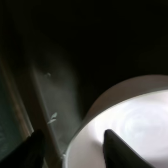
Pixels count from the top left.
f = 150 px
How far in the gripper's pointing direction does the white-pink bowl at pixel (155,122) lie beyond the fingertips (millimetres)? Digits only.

27

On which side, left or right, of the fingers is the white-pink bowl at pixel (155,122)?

right

